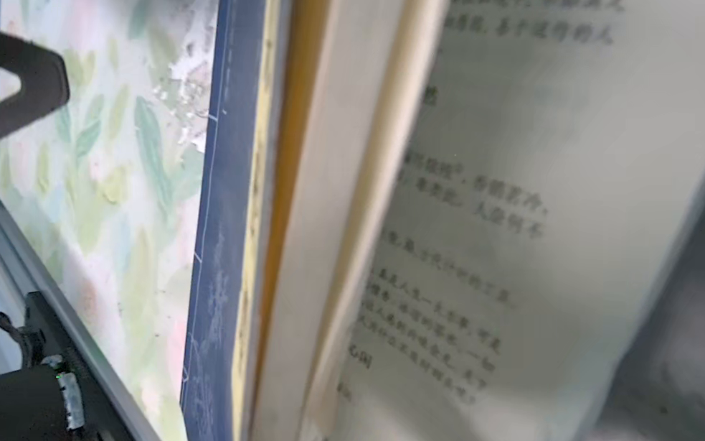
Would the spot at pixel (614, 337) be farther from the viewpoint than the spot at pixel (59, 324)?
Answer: Nope
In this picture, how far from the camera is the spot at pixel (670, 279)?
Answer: 11.8 cm from the camera.
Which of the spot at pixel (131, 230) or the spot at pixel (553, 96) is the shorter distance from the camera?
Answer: Going with the spot at pixel (553, 96).
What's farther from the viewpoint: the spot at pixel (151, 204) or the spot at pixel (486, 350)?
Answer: Farther: the spot at pixel (151, 204)
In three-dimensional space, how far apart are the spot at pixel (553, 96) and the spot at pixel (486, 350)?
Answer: I'd say 6.1 cm.
